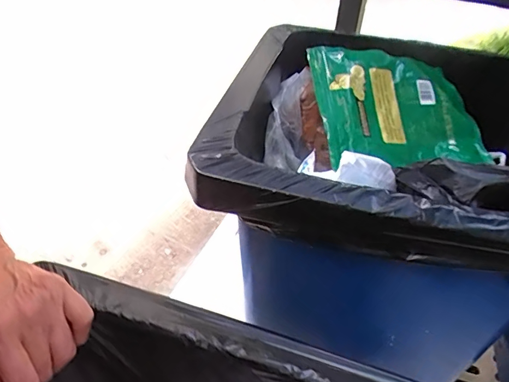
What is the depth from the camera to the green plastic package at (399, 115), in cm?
64.5
